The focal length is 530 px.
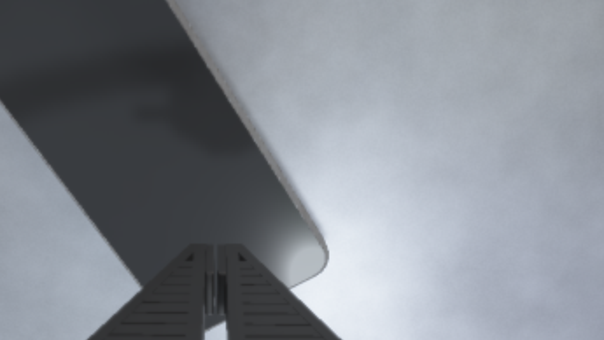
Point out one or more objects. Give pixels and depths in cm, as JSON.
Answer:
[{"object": "phone", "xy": [133, 111], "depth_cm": 18.7}]

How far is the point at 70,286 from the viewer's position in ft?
0.715

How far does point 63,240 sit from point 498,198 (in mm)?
178

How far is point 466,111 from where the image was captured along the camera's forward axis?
0.693 ft

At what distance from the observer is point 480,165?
0.721ft

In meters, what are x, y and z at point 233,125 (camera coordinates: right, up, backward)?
(-0.026, 0.017, -0.194)

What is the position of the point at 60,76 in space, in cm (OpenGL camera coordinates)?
(-8.7, 3.4, -17.9)

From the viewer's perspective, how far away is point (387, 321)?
24.1cm

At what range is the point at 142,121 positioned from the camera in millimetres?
189

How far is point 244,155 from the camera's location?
0.650 ft

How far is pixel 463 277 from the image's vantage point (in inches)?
9.32

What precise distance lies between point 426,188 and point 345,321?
2.69 inches

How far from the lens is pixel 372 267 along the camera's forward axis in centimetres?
23.0
